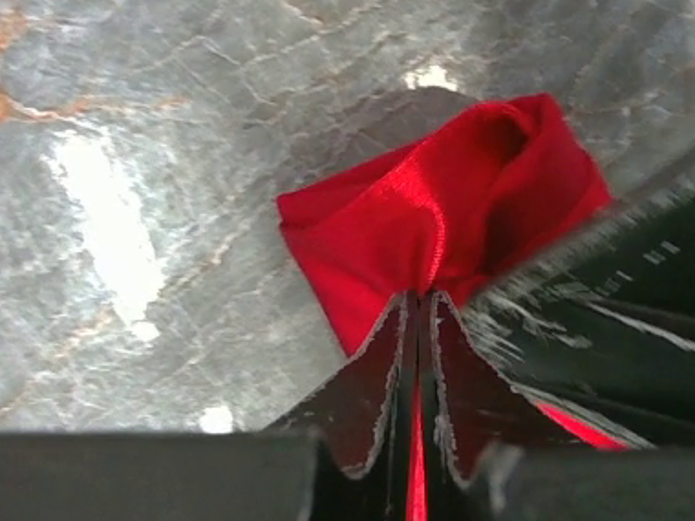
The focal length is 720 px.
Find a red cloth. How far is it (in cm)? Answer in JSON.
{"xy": [450, 209], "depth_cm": 14.8}
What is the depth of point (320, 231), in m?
0.154
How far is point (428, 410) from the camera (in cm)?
8.9
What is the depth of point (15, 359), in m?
0.160
